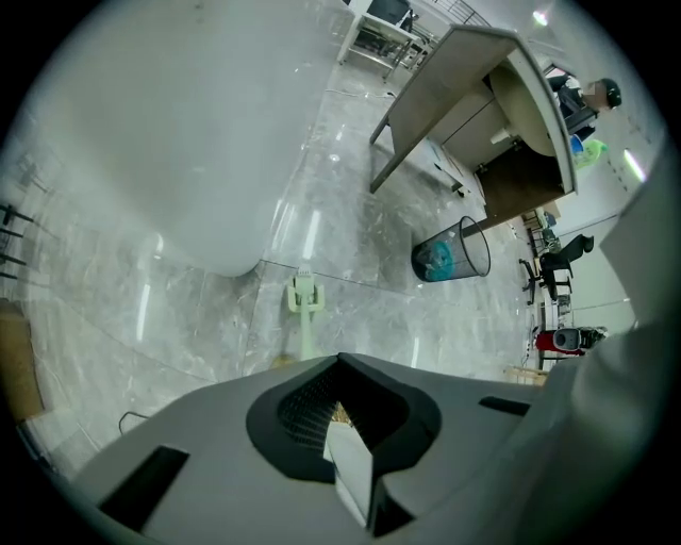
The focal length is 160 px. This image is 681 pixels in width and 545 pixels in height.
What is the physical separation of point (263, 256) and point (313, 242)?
0.568ft

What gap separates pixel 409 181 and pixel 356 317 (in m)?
0.81

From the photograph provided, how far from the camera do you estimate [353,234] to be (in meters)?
0.61

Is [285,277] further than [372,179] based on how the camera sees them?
No

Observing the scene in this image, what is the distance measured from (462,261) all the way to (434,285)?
0.908 ft

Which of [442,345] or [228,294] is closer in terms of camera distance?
[228,294]

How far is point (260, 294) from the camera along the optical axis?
46.2cm

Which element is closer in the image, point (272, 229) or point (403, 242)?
point (272, 229)

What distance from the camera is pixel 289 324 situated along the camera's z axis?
0.48 meters

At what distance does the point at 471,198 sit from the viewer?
1162 millimetres

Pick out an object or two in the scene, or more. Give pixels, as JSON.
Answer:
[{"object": "sink cabinet", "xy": [479, 108]}, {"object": "brush", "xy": [305, 299]}]

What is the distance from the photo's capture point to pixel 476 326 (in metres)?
0.83

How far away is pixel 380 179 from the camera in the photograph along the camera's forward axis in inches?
23.93

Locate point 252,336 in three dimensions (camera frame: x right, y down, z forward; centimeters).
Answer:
(-26.4, 18.9, 43.1)

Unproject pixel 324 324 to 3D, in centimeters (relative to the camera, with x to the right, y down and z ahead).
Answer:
(-5.4, 16.4, 51.1)

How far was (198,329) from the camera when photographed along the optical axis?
14.72 inches

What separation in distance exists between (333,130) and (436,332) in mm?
1179

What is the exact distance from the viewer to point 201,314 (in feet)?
1.27
